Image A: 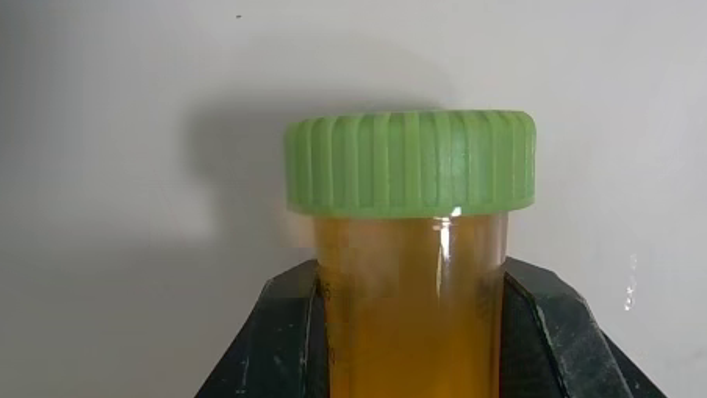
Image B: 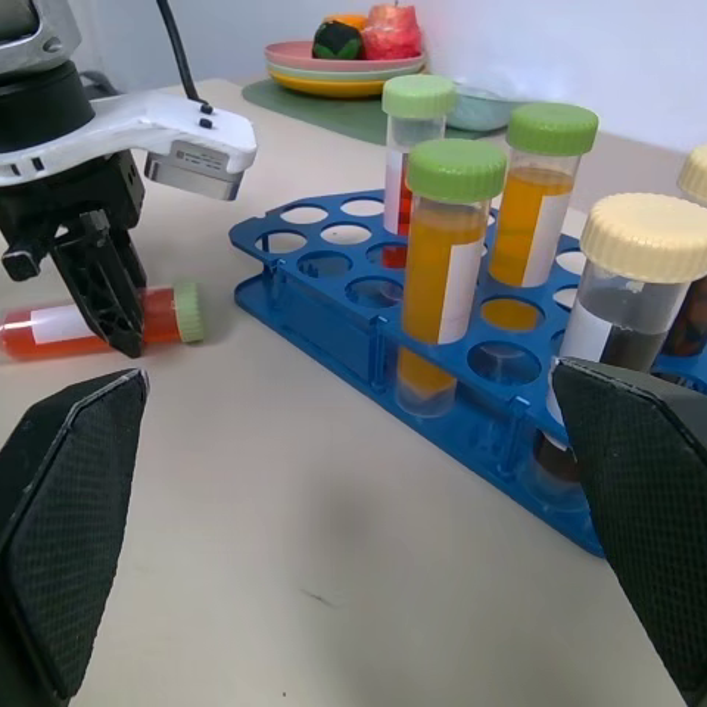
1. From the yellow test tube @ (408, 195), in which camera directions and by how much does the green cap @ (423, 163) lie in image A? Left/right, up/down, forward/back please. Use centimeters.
0.2 cm to the right, 0.4 cm up and 0.0 cm back
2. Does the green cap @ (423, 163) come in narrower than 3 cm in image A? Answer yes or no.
Yes
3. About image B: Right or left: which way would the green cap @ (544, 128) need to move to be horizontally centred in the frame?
Left
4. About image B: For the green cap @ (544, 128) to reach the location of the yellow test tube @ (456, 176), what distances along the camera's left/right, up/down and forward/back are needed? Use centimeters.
4.4 cm to the left, 2.8 cm down and 2.9 cm back
